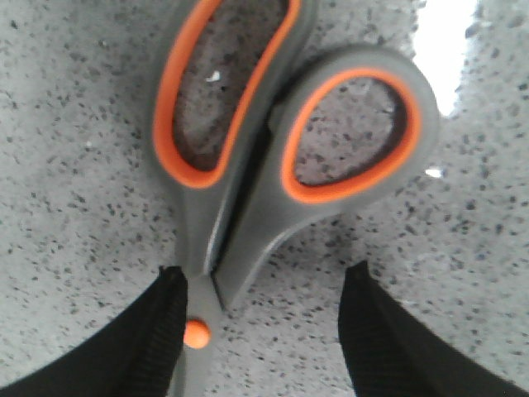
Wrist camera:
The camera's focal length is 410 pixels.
Reading the picture as a north-up map, is the orange pivot stud further north than the scissors?
No
Which of the orange pivot stud or the scissors has the larger y coordinate if y increases upward in the image?
The scissors
